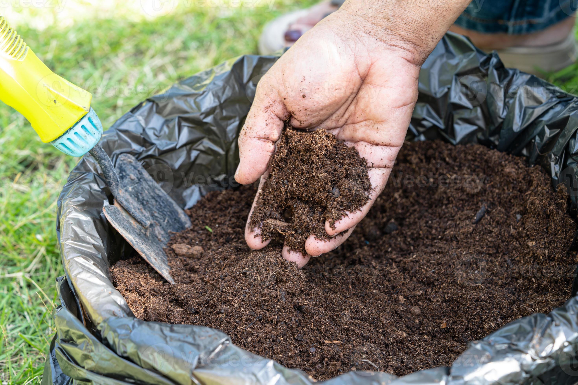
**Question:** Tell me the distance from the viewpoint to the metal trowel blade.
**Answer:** 42.2 cm

